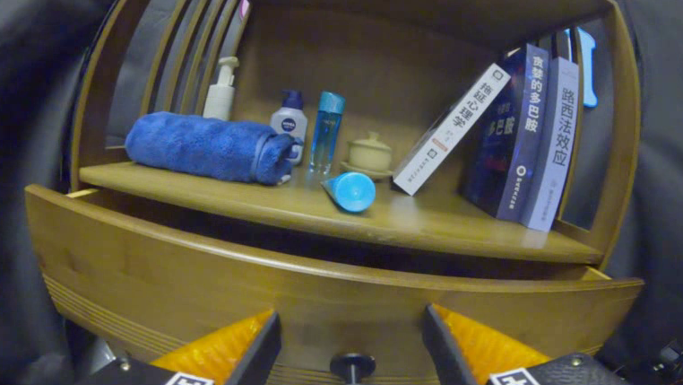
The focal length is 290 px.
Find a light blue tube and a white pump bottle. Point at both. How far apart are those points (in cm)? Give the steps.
Light blue tube: at (350, 190), depth ≈ 21.4 cm
White pump bottle: at (220, 91), depth ≈ 39.4 cm
Difference in the image plane ≈ 27.7 cm
Depth difference = 39.4 − 21.4 = 18.0 cm
Straight-line distance = √(difference in the image plane² + depth difference²) = √(27.7² + 18.0²) = 33.0 cm
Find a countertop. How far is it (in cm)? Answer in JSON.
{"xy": [419, 226], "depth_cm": 23.0}
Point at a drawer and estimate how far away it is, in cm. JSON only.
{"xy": [177, 271], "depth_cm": 13.6}
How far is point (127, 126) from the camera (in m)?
0.446
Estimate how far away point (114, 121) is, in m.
0.430
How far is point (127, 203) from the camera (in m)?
0.195
